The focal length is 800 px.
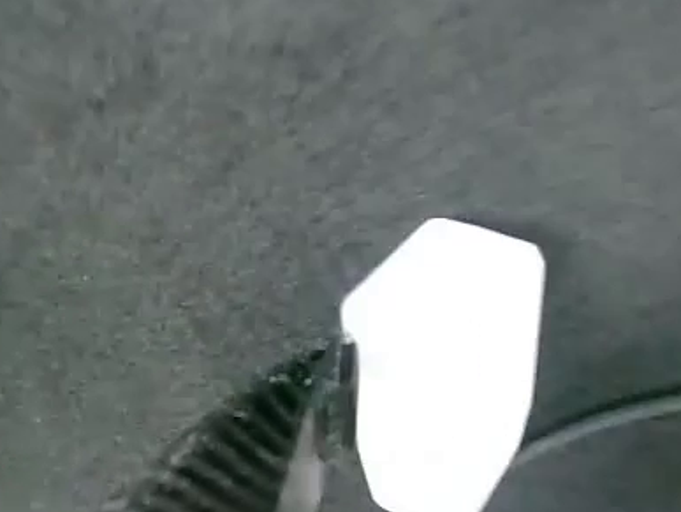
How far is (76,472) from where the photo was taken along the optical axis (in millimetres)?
175

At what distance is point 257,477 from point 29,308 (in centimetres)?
8.0

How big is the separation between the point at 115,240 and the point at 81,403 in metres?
0.04

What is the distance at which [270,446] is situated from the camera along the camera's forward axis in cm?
10.3

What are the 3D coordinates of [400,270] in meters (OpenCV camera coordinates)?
(0.010, 0.002, 0.140)

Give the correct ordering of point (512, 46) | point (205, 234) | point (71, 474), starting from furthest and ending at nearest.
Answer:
point (71, 474) → point (205, 234) → point (512, 46)

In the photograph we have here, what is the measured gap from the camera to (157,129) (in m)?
0.14

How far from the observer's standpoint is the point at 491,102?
13.1cm

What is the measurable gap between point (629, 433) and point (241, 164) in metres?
0.09

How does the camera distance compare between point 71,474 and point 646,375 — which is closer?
point 646,375

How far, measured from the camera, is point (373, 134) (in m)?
0.14

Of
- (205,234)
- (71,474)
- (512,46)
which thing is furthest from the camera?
(71,474)

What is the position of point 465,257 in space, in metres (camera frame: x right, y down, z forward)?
(0.022, 0.000, 0.138)

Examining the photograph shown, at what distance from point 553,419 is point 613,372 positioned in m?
0.02

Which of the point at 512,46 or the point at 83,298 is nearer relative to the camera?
the point at 512,46

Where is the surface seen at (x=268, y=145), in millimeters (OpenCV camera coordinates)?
(-12, -19, 139)

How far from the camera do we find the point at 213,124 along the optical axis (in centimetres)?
13.9

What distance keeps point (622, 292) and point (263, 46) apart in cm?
7.7

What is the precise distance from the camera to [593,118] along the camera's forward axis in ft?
0.43

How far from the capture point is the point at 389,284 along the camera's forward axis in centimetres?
13.9

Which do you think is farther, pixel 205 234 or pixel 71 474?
pixel 71 474

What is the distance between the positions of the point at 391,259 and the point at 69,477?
8.7cm

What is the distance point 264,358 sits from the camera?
0.16m
